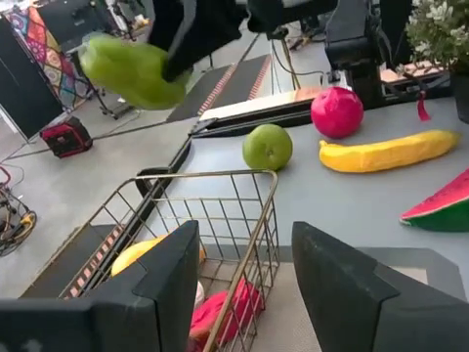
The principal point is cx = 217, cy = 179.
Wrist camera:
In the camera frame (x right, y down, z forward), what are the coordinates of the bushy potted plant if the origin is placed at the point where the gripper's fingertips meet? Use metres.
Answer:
(0.264, -0.179, 0.235)
